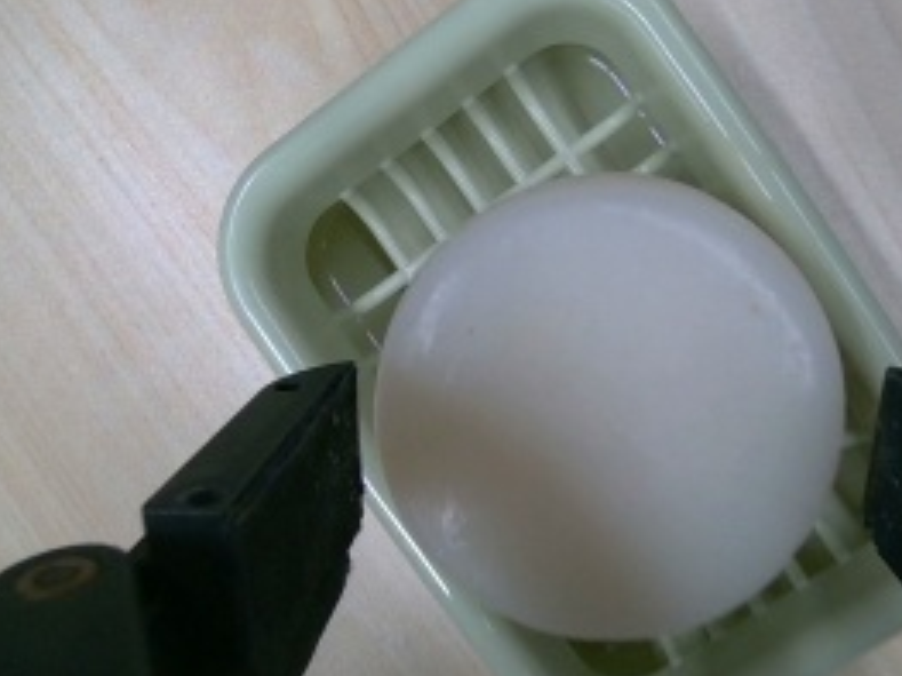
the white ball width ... 61mm
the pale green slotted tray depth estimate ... 129mm
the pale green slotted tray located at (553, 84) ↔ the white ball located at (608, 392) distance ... 61mm
